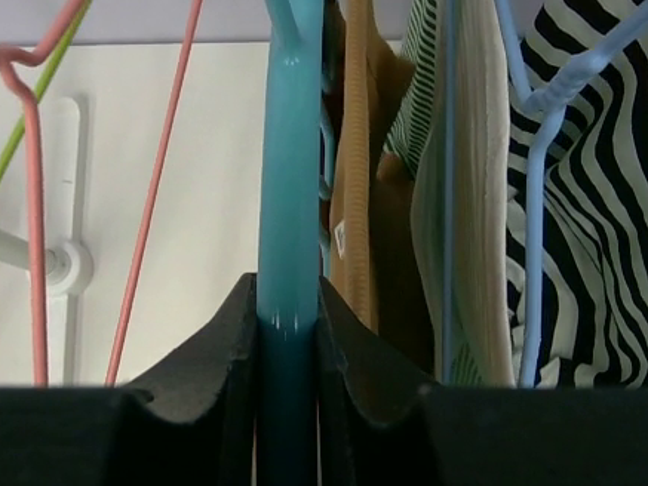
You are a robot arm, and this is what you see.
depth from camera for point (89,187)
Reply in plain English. I'd say 595 mm.
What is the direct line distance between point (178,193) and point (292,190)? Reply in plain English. Best guess: 496 mm.
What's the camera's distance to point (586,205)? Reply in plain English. 388 mm from the camera.
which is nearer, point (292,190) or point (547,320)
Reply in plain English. Point (292,190) is nearer the lens.
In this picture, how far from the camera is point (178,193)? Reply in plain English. It's about 590 mm away.
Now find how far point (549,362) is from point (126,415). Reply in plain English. Estimated: 531 mm.
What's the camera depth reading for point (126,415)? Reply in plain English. It's roughly 36 mm from the lens.
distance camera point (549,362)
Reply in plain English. Approximately 517 mm.
